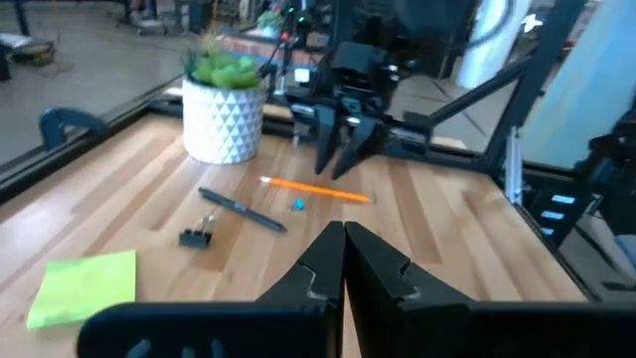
<question>Does the distance from the fingertips to the potted green plant at (x=224, y=92), in a straight line, come to more than 30 in? Reply YES or NO.</question>
<answer>NO</answer>
<question>Tell me: does a rightward step of the gripper take it toward the dark pen at (x=209, y=194)? Reply YES or NO.</question>
<answer>NO</answer>
<question>To drag the potted green plant at (x=224, y=92) across to the orange pencil at (x=276, y=182), does it go up or down in the image?</question>
<answer>Down</answer>
<question>In this view, is the orange pencil at (x=276, y=182) located to the right of the fingertips? Reply YES or NO.</question>
<answer>NO</answer>
<question>Which way in the image, up or down, should the robot move the potted green plant at (x=224, y=92) to put it at the dark pen at (x=209, y=194)?</question>
<answer>Down</answer>
